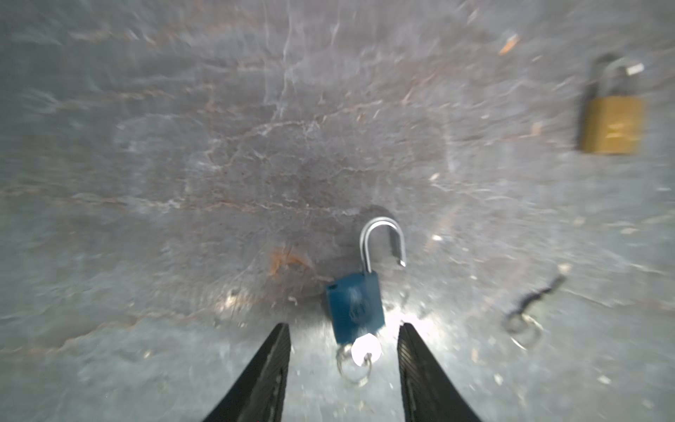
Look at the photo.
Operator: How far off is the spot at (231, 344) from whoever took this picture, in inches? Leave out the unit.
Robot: 4.3
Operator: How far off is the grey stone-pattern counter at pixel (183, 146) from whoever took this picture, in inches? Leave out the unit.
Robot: 3.9
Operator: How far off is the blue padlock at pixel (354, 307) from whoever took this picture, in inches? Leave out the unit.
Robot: 4.1
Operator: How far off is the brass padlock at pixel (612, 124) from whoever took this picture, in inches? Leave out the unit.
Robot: 4.4
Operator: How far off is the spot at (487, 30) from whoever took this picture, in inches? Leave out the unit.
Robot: 4.2
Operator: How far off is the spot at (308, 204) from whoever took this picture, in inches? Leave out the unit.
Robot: 4.2
